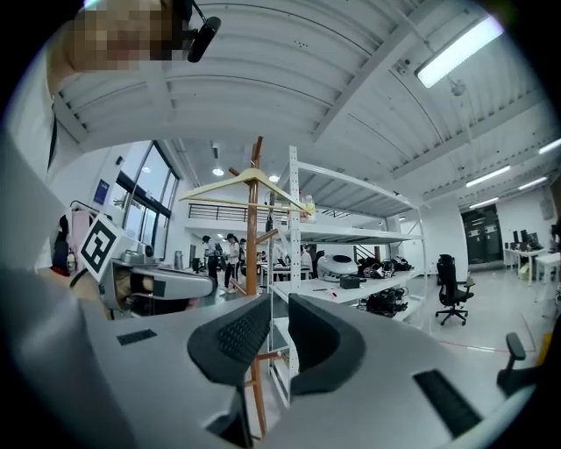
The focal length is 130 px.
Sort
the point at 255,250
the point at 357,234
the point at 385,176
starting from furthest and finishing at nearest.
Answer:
the point at 385,176
the point at 357,234
the point at 255,250

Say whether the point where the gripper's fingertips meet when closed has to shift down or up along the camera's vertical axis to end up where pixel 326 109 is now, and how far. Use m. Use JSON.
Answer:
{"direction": "up", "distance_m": 1.469}

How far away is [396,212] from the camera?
166.6 centimetres

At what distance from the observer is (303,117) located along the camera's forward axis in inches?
54.19

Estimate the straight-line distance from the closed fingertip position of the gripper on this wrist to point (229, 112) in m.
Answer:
1.924

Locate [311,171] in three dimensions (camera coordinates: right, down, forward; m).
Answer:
(0.209, -0.376, 0.846)

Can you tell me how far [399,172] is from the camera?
2110mm

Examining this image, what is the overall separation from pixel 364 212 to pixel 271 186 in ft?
5.932

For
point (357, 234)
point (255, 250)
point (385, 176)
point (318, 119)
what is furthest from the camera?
point (385, 176)

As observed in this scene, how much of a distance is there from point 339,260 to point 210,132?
2.165 meters

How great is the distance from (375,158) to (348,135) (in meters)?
0.853

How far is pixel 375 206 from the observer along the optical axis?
1.492m

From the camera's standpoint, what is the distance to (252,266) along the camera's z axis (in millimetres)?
397

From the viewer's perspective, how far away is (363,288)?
31.28 inches

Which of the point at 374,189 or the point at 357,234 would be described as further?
the point at 374,189

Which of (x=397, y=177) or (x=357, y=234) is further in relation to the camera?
(x=397, y=177)

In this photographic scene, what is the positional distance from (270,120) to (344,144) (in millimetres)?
1199

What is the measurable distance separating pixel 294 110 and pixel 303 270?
257.6 cm

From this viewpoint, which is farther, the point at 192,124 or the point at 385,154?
the point at 385,154

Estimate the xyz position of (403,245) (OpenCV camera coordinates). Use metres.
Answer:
(2.021, 0.316, 1.704)

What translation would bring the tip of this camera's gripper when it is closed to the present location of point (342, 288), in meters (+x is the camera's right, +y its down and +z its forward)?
(0.455, 0.401, 0.756)

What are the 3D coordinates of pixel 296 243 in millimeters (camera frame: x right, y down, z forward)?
(84, 88, 693)

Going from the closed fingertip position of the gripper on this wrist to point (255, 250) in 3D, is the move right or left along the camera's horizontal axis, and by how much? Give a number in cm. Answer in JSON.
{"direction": "left", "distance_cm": 7.4}

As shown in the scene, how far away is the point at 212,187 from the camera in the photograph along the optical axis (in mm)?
365

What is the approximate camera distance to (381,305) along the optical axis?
3.443 feet

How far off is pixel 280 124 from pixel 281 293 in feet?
6.338

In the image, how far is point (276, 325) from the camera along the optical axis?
1044mm
